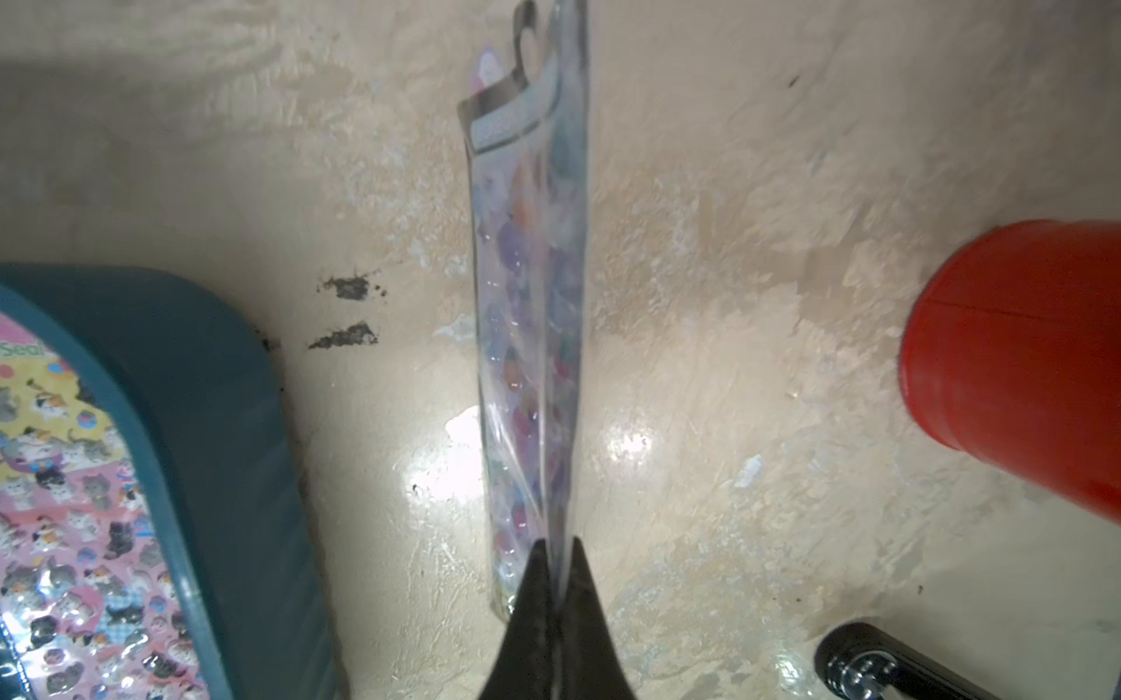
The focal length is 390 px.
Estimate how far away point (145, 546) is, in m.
0.156
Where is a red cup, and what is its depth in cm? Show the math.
Pixel: (1010, 356)
Edges: (1010, 225), (1010, 471)
Size in pixels = 471 - 225 = 246 px
Actual size ≈ 8.5 cm
Depth = focal length * actual size / size in pixels = 390 * 8.5 / 246 = 13.5 cm
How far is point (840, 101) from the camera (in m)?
0.142
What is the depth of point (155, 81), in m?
0.127
